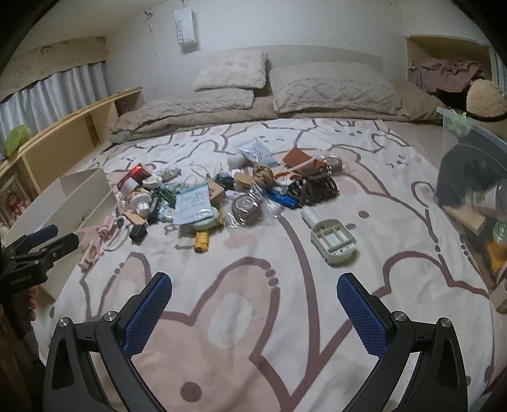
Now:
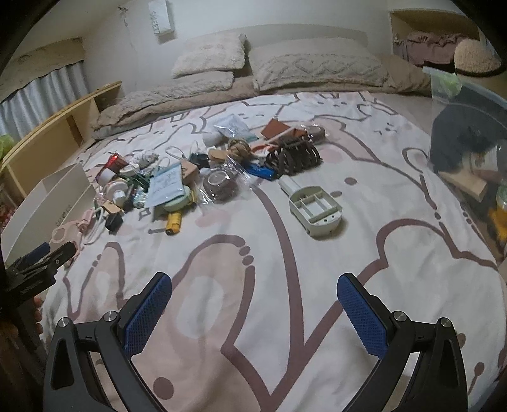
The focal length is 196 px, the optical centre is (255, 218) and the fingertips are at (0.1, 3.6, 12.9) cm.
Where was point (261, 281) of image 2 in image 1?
[285, 300]
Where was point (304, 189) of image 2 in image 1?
[324, 221]
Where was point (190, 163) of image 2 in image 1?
[217, 185]
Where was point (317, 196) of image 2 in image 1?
[335, 228]
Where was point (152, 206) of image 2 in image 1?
[181, 224]
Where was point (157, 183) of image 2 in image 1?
[184, 201]
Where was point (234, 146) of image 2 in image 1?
[259, 173]
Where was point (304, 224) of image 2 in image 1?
[322, 253]
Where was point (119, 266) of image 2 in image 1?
[145, 277]
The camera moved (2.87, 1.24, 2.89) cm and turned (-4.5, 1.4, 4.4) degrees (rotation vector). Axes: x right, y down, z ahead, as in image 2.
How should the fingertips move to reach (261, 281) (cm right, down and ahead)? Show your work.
Same point in image 1: (285, 300)
Lens distortion: too large to triangulate
Depth by eye ~ 18.1 cm
Right of the camera ~ 0.6 cm
Down from the camera ~ 6.0 cm
From the fingertips = (right, down, depth) - fingertips = (0.6, 6.0, 18.1) - (0.1, 3.6, 12.9) = (0.5, 2.4, 5.2) cm
Between the fingers? no
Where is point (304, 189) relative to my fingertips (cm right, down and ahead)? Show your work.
Same point in image 1: (324, 221)
Lens distortion: too large to triangulate
Depth by eye ~ 23.4 cm
Right of the camera ~ 6.0 cm
Down from the camera ~ -3.6 cm
From the fingertips = (right, down, depth) - fingertips = (6.0, -3.6, 23.4) - (0.1, 3.6, 12.9) = (5.9, -7.2, 10.5) cm
Between the fingers? no
